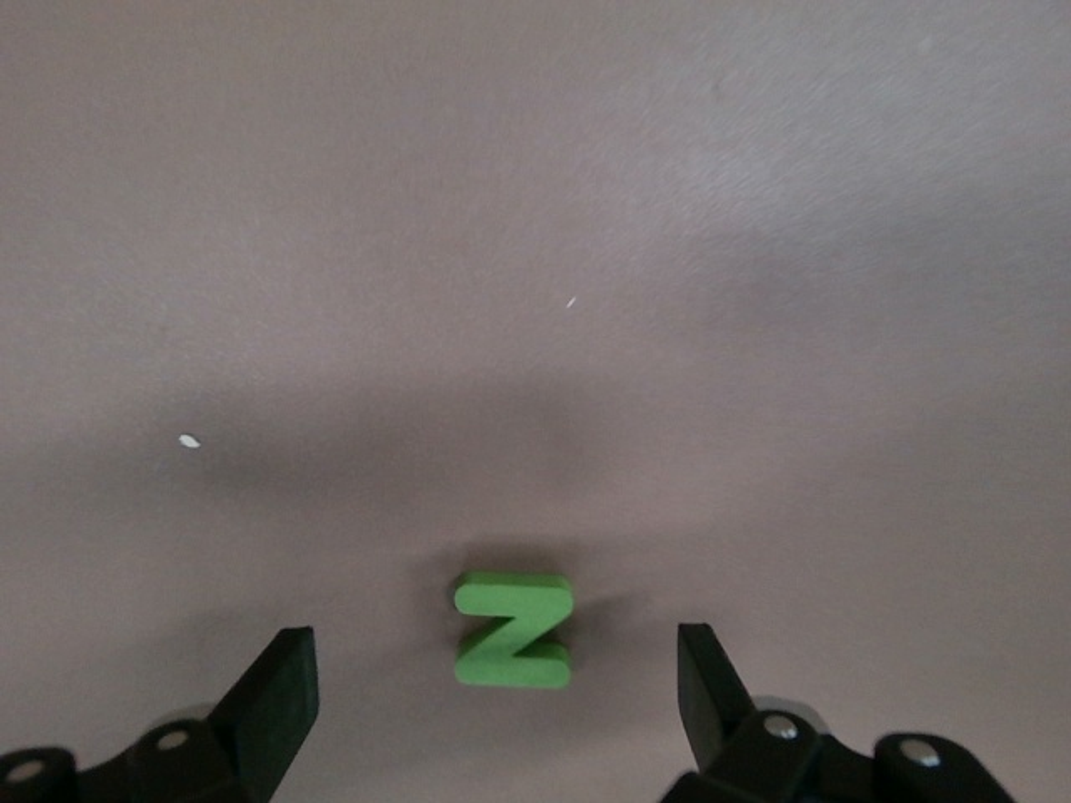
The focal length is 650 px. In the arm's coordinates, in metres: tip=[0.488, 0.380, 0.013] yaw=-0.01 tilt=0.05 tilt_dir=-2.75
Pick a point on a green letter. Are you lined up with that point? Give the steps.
Green letter: at (511, 629)
Spot straight below the gripper: (501, 617)
Error right in the image ≈ 0.003 m
Error up in the image ≈ -0.004 m
Image right, in the arm's axes = (cos(yaw), sin(yaw)) = (cos(-0.01), sin(-0.01)) = (1.000, -0.010)
Image up, in the arm's axes = (-sin(yaw), cos(yaw)) = (0.010, 1.000)
Move = error right × image right + error up × image up = 0.003 × (1.000, -0.010) + (-0.004) × (0.010, 1.000) = (0.003, -0.004) m
Target = tip + move = (0.488, 0.380) + (0.003, -0.004) = (0.491, 0.376) m
Distance to move = √(0.003² + (-0.004)²) = 0.005 m
Lined up (within 0.02 m)? 0.005 < 0.02, so yes
